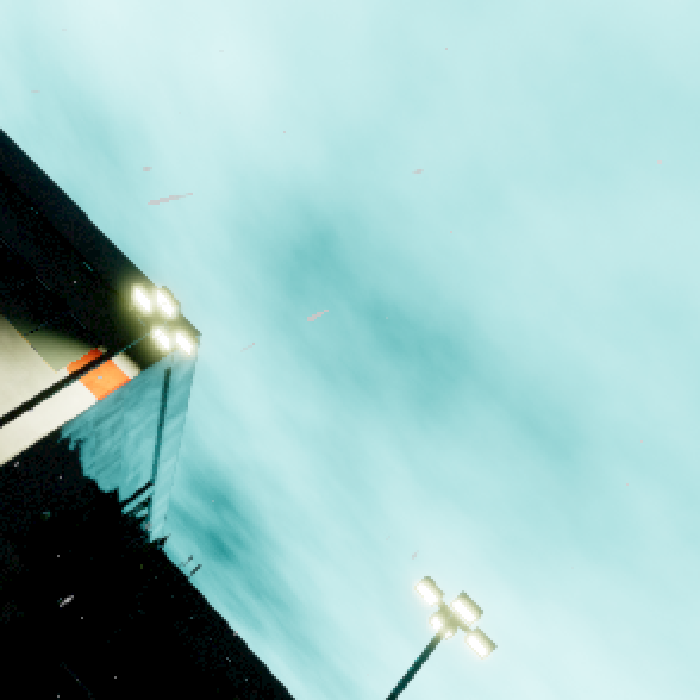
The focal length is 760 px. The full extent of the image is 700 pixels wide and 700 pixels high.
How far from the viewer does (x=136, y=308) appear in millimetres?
24374

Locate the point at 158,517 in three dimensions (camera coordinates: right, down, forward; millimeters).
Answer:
(-8437, 7226, 37870)

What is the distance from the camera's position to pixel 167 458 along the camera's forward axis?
105 ft

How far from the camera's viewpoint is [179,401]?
27756 millimetres

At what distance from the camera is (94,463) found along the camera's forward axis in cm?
2704

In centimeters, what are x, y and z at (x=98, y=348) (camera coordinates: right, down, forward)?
(-715, -29, 2376)

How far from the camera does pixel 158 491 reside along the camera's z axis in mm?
34494

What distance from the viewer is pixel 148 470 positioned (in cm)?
3214

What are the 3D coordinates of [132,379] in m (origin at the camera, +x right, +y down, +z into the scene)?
(-6.10, 0.60, 23.43)

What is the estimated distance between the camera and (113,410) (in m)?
24.8

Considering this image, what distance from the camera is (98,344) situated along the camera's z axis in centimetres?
2396

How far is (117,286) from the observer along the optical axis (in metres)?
24.6
